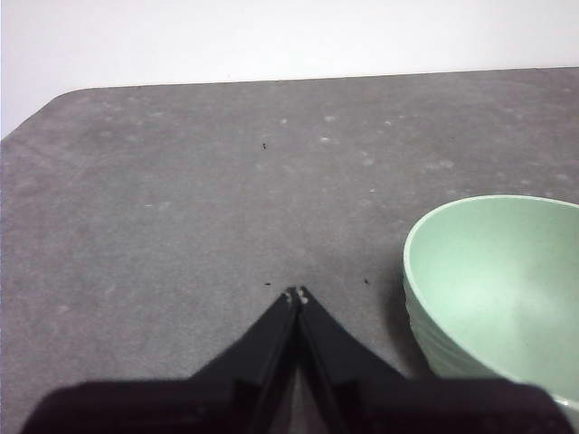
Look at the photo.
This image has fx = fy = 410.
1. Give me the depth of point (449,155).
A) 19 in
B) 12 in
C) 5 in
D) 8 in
A) 19 in
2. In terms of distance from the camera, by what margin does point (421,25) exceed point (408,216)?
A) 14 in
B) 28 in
A) 14 in
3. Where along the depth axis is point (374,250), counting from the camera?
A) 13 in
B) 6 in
A) 13 in
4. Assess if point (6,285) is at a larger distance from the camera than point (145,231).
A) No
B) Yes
A) No
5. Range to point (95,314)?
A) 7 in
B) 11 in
B) 11 in
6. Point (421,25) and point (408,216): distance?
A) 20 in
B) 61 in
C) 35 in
A) 20 in
